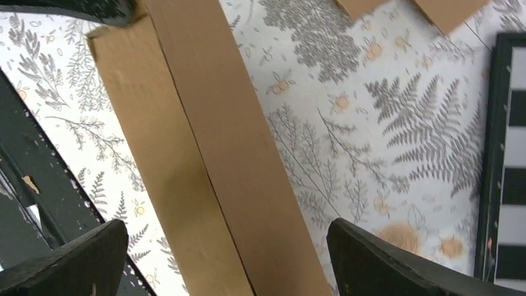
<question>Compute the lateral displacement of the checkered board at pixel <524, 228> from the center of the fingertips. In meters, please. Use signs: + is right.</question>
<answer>+0.28</answer>
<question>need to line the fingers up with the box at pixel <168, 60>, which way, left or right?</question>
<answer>left</answer>
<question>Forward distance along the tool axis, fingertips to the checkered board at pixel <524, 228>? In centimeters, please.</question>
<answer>9</answer>
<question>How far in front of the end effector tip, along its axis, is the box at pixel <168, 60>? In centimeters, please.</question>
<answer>5</answer>
